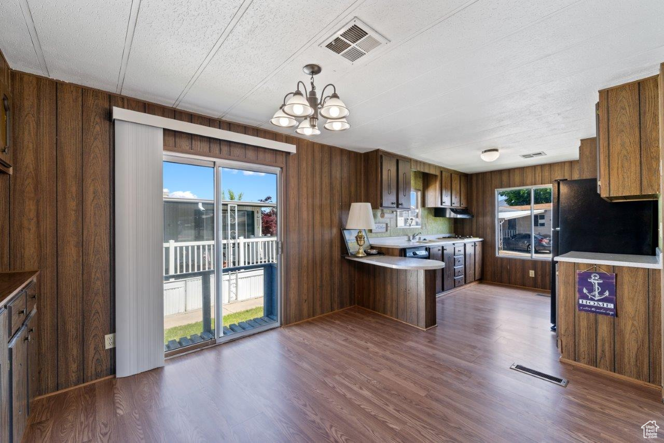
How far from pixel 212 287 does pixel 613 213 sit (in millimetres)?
4270

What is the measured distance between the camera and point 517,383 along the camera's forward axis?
2338 millimetres

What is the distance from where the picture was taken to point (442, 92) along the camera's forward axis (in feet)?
8.34

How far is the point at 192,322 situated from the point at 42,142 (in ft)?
6.83

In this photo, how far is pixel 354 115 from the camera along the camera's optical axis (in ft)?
10.1

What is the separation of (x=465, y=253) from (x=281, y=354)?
434cm

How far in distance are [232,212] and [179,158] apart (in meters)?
0.78

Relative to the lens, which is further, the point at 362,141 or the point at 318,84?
the point at 362,141

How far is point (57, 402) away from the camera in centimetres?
214

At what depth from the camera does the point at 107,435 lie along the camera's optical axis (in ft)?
5.91

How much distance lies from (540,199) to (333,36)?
5725 mm

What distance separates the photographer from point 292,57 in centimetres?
202

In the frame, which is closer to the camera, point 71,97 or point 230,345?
point 71,97

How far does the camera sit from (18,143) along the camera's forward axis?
2143mm

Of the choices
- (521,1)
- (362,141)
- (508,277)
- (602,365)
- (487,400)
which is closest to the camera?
(521,1)

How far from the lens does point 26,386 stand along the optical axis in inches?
73.3

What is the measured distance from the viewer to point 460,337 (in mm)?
3273

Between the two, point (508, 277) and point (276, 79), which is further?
point (508, 277)

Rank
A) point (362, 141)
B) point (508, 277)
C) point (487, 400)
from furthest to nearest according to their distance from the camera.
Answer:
1. point (508, 277)
2. point (362, 141)
3. point (487, 400)

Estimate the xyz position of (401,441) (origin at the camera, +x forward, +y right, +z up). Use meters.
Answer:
(1.73, 0.42, -1.32)

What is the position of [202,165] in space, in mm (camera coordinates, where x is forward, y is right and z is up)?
(3104, -1398, 603)

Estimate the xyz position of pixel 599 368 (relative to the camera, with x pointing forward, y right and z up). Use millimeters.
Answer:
(2504, 2322, -1279)

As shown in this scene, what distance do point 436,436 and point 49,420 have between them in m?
2.55
